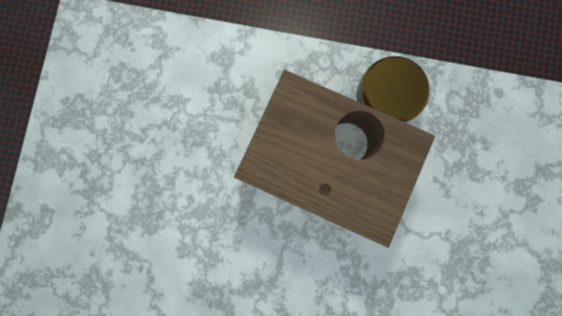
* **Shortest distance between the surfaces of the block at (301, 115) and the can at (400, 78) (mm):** 5
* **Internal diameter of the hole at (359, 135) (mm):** 54
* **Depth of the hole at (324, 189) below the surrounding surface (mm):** 8
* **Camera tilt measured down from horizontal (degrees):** 85
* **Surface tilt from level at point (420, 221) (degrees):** 0
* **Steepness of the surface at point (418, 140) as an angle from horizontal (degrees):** 0
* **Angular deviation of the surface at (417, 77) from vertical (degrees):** 90
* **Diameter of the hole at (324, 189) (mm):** 13
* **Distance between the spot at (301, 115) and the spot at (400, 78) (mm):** 141
